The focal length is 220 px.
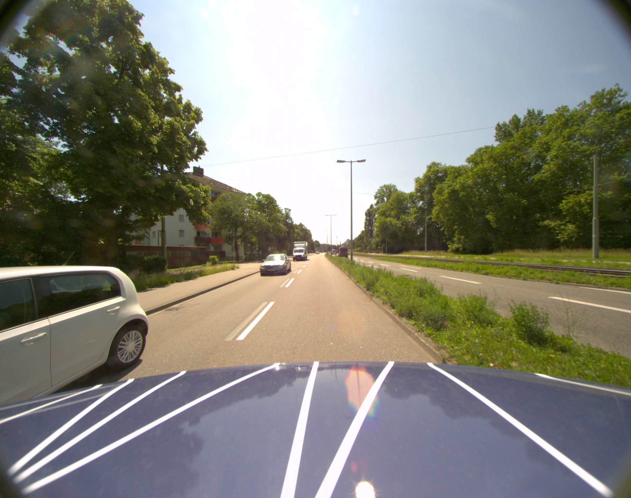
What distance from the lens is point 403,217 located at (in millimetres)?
62860

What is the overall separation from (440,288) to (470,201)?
41689 mm

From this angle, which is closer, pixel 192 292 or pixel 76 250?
pixel 192 292

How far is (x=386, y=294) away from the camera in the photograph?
6.83 meters

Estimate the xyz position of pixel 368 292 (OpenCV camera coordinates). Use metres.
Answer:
(1.82, 1.45, 7.80)

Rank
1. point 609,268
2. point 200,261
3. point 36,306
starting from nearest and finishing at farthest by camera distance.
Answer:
point 36,306, point 609,268, point 200,261

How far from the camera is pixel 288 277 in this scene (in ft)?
47.2

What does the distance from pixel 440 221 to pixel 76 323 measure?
60868 millimetres

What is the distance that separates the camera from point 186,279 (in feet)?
39.8

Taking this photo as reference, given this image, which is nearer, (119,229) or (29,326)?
(29,326)

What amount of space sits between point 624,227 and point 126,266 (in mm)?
51158

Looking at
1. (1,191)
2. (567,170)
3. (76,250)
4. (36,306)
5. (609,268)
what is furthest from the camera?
(567,170)

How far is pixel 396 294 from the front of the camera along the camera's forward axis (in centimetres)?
624

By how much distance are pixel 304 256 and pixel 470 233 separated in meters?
34.3

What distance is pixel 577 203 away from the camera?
2856 centimetres

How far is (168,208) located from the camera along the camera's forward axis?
14608 mm

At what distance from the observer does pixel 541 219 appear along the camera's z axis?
1316 inches

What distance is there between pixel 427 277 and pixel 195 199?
15.7 m

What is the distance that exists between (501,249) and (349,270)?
37.3 meters

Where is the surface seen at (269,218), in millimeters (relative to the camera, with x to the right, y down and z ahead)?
(-8930, -6204, 41663)

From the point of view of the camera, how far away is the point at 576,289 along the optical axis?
924 centimetres

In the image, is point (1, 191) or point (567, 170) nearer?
point (1, 191)

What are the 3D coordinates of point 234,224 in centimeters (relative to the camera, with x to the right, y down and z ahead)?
(-1142, -380, 3089)
